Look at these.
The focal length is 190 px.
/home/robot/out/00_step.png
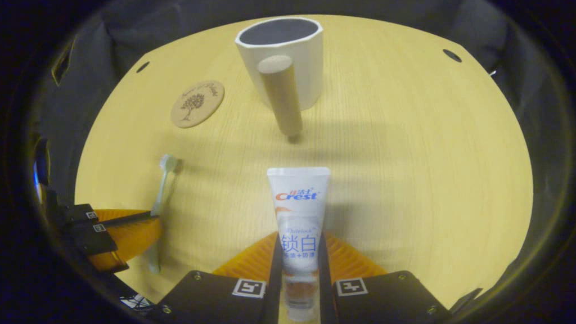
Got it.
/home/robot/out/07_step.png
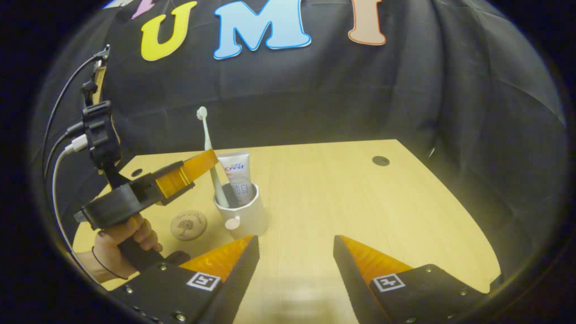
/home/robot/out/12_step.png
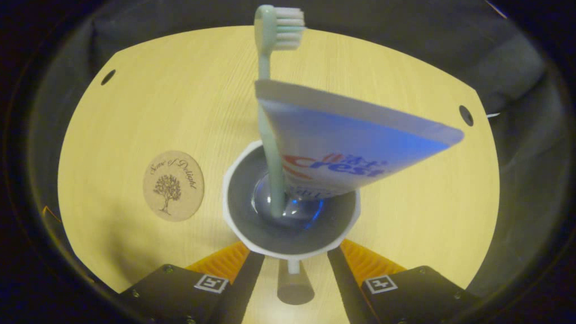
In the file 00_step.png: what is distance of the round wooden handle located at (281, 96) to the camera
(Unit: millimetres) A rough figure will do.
108mm

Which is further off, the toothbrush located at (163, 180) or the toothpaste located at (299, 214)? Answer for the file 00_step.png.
the toothbrush

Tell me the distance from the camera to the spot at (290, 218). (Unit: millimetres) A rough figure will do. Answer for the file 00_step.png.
117mm

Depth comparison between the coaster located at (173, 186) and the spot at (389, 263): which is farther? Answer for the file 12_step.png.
the coaster located at (173, 186)

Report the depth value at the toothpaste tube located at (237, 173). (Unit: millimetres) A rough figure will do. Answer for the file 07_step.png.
255mm

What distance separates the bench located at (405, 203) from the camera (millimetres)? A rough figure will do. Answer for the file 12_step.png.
187mm

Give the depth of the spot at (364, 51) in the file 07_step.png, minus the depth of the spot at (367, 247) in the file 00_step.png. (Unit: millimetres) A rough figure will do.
329mm

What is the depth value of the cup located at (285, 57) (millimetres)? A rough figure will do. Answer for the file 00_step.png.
92mm

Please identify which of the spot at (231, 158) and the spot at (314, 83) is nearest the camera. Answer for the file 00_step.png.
the spot at (314, 83)

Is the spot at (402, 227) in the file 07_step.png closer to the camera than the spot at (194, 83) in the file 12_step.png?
no

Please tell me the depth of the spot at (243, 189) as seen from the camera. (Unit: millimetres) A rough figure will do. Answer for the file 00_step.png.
170mm

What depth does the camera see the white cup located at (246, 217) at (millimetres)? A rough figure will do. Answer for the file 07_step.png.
254mm

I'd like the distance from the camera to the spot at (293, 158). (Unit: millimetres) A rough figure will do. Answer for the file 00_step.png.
174mm

